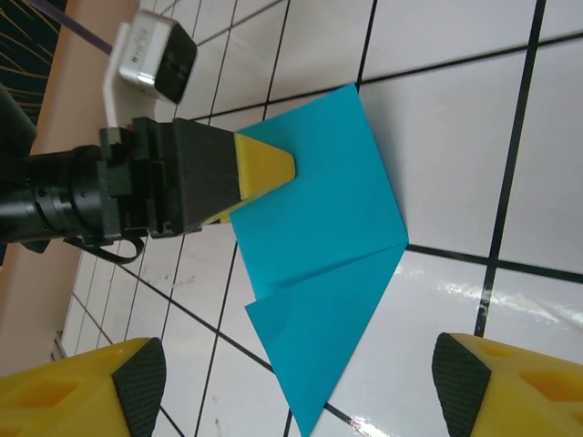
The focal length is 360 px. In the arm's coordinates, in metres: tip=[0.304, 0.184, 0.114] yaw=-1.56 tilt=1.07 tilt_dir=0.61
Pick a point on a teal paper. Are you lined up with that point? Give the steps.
Teal paper: pixel (322, 240)
Spot straight below the gripper: (464, 350)
Offset right in the picture ≈ -0.062 m
Offset up in the picture ≈ 0.061 m
Picture right, in the arm's axes = (cos(yaw), sin(yaw)) = (cos(-1.56), sin(-1.56)) = (0.011, -1.000)
Picture up, in the arm's axes = (-sin(yaw), cos(yaw)) = (1.000, 0.011)
Move = offset right × picture right + offset up × picture up = -0.062 × (0.011, -1.000) + 0.061 × (1.000, 0.011) = (0.060, 0.063) m
New position = tip + move = (0.304, 0.184) + (0.060, 0.063) = (0.364, 0.247) m
Length of the move = √(0.060² + 0.063²) = 0.087 m
Lined up (within 0.02 m)? 0.087 ≥ 0.02, so no
